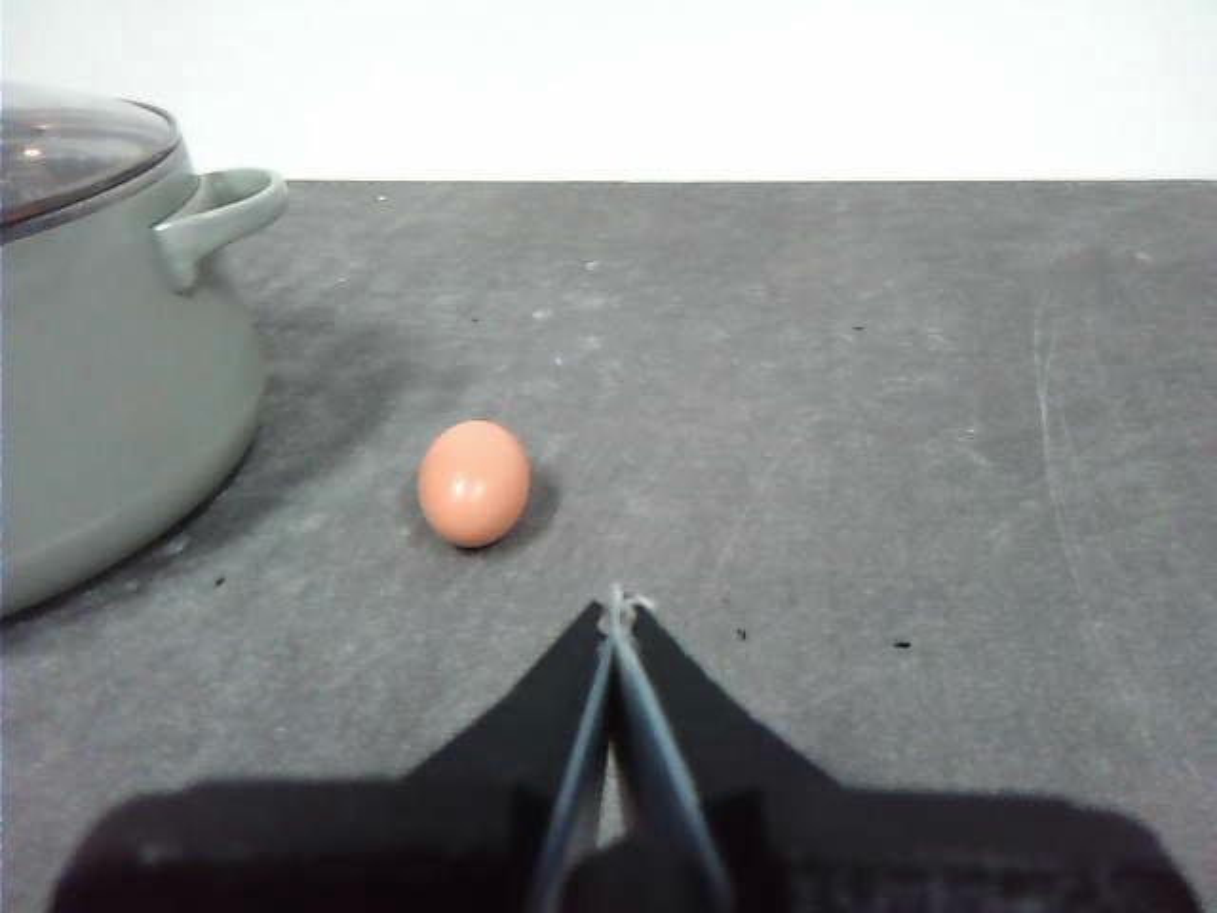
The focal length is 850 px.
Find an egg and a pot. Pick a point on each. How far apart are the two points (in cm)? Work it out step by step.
Egg: pixel (474, 482), depth ≈ 31.6 cm
Pot: pixel (103, 360), depth ≈ 28.7 cm
Difference in the image plane ≈ 12.5 cm
Depth difference = 31.6 − 28.7 = 2.9 cm
Straight-line distance = √(difference in the image plane² + depth difference²) = √(12.5² + 2.9²) = 12.8 cm
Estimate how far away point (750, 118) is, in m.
0.691
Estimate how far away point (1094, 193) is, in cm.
65.9
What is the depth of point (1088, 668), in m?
0.272
